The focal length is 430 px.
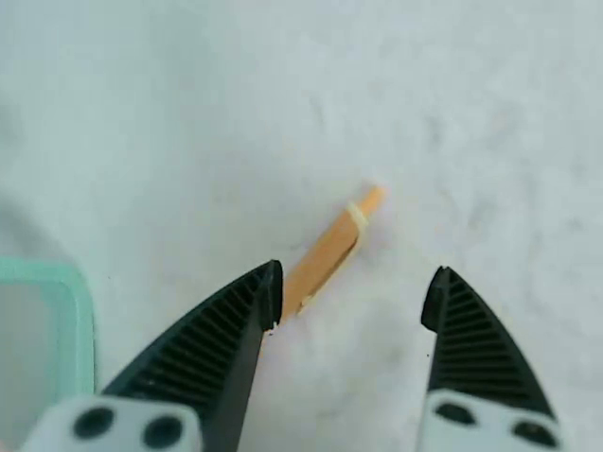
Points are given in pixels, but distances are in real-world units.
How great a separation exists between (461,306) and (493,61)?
0.095 m

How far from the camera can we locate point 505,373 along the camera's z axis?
0.086 metres

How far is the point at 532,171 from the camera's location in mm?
149

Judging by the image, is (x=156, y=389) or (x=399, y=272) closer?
(x=156, y=389)

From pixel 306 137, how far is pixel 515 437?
0.133 meters

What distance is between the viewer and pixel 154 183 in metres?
0.204

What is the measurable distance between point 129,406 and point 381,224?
0.114 meters

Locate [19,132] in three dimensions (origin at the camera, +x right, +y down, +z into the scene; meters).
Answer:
(-0.148, -0.049, 0.227)

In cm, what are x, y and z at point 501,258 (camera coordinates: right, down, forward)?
(7.2, 1.2, 15.4)

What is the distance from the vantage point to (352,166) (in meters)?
0.170

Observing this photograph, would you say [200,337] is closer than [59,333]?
Yes

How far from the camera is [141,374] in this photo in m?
0.087

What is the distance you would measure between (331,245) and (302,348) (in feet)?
0.153

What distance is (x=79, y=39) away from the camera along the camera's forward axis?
0.702ft

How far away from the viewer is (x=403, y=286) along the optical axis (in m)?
0.164

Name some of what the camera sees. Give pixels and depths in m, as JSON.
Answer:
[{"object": "pencil", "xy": [331, 249], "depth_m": 0.173}, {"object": "pouch", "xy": [50, 312], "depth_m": 0.220}]

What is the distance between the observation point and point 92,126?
21.5 cm
